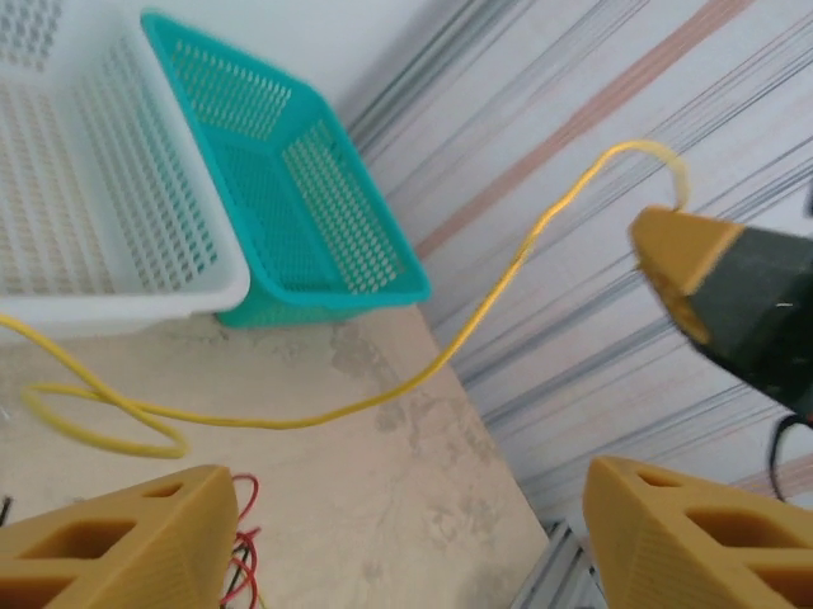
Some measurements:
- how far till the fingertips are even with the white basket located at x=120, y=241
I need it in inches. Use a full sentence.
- For the fingertips to be even with the white basket located at x=120, y=241, the arm must advance 13.0 inches.
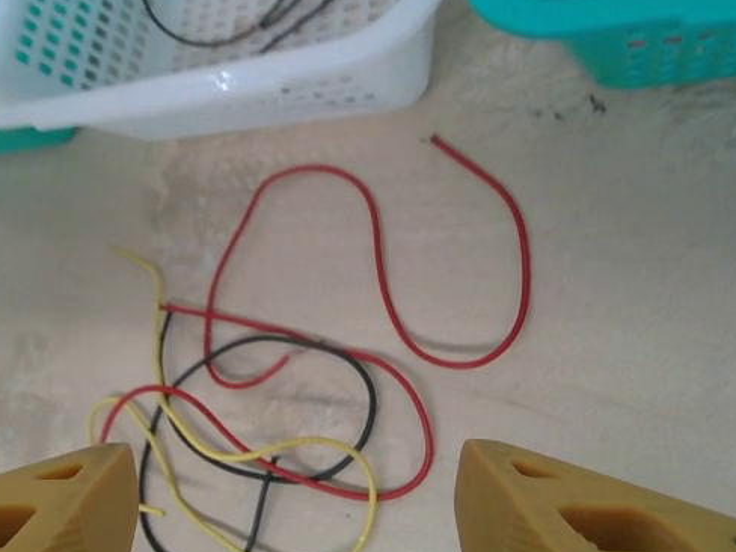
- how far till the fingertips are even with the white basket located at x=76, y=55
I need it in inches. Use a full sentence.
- For the fingertips to be even with the white basket located at x=76, y=55, the arm must advance 12.3 inches.
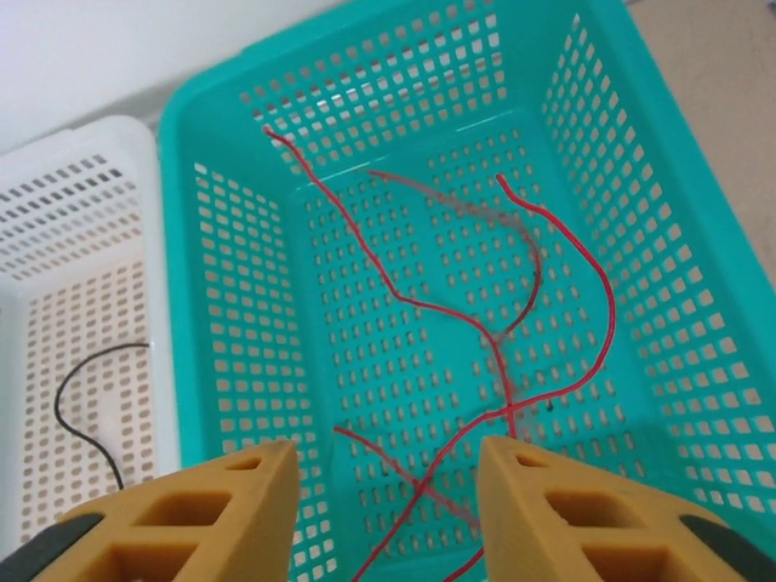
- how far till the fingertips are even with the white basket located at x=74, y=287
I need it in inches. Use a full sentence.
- For the fingertips to be even with the white basket located at x=74, y=287, the arm must advance 11.6 inches.
